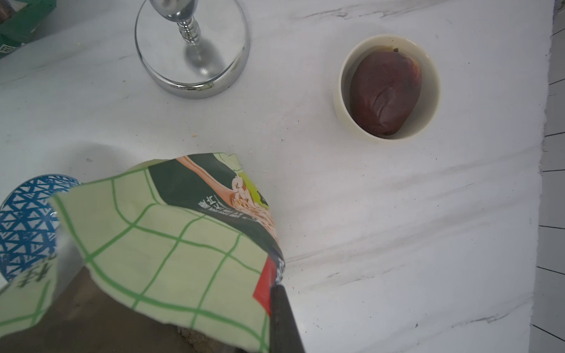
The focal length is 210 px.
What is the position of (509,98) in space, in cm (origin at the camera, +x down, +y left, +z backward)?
(-10.6, -33.0, -32.7)

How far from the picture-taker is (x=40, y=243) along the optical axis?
192 millimetres

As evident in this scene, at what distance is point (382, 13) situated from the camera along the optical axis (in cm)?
31.8

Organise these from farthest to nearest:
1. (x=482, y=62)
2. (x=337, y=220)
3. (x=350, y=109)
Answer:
(x=482, y=62)
(x=337, y=220)
(x=350, y=109)

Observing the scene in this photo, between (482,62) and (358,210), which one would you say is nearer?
(358,210)

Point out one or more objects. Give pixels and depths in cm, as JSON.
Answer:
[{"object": "cream bowl", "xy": [387, 86], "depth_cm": 22.8}]

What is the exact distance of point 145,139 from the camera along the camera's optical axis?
27.0cm

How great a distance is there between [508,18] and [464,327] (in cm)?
42.3

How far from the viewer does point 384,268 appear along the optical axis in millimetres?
289

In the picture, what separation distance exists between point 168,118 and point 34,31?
0.211m

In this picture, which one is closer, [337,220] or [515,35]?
[337,220]

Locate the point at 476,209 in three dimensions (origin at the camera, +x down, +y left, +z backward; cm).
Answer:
(4.2, -26.8, -30.9)

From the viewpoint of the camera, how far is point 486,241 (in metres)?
0.307

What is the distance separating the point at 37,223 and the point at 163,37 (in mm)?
240

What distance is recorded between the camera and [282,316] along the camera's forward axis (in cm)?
7.3

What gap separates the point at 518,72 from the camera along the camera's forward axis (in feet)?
1.090

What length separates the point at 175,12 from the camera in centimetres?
20.2

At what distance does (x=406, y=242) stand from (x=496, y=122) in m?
0.211
